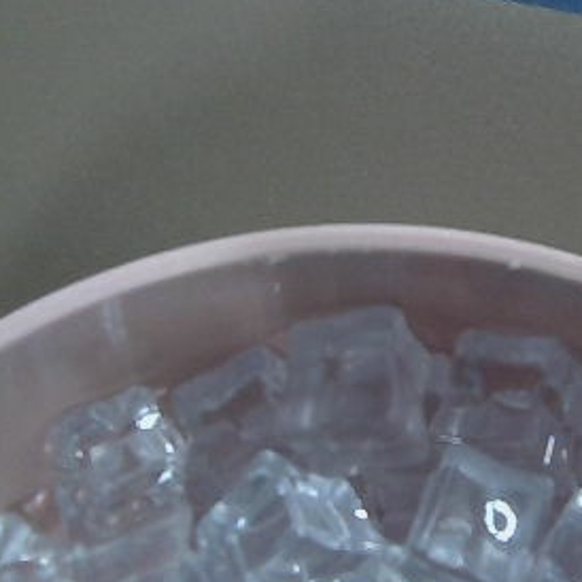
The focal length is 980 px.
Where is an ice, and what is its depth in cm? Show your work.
Location: (481, 523)
Edges: (424, 496), (539, 540)
Apparent span = sqrt((539 - 424)^2 + (540 - 496)^2) = 123 px
Physical span ≈ 2.1 cm
Depth = focal length * physical span / apparent span = 980 * 2.1 / 123 = 16.7 cm
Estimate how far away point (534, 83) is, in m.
0.23
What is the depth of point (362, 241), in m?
0.13
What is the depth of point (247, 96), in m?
0.23
